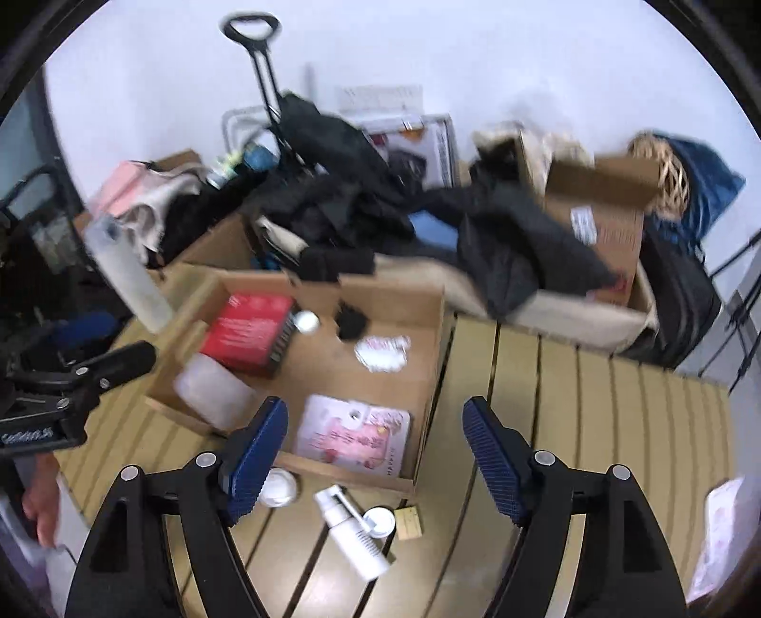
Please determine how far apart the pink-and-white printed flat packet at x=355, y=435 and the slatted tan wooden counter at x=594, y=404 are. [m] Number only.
0.279
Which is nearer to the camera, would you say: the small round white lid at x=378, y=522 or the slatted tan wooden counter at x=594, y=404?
small round white lid
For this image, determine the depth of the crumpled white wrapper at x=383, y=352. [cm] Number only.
34.0
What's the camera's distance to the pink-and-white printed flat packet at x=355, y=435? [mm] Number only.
260
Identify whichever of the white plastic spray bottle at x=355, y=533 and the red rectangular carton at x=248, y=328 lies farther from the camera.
red rectangular carton
